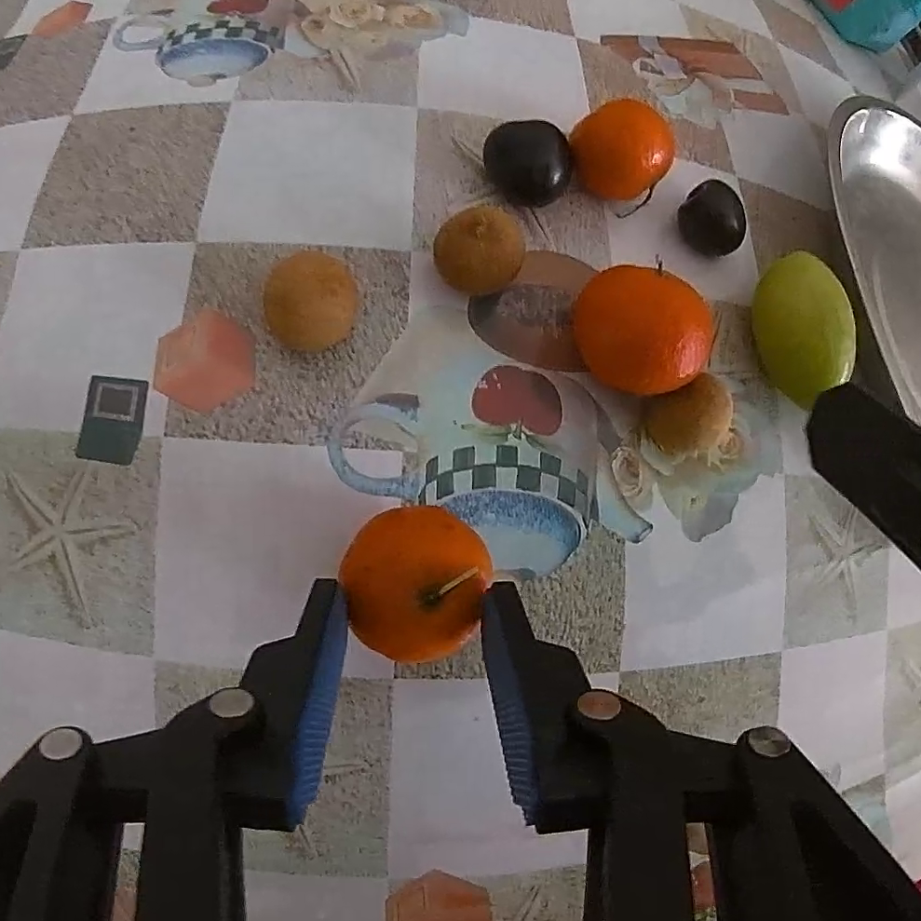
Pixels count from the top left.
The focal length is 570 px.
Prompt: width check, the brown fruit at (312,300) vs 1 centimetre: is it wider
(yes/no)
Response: yes

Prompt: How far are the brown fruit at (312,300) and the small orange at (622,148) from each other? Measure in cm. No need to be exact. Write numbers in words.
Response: eleven centimetres

